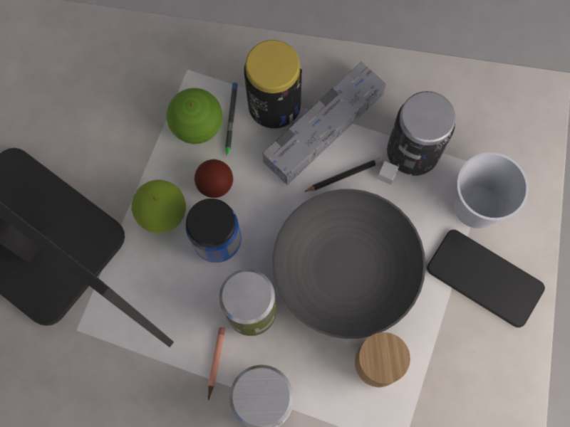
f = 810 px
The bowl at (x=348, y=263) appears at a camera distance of 108 cm.
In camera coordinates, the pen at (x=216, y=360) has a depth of 104 cm.
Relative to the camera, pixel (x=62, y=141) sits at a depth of 114 cm.
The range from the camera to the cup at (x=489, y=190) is 111 cm.
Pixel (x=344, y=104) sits 111 cm from the camera.
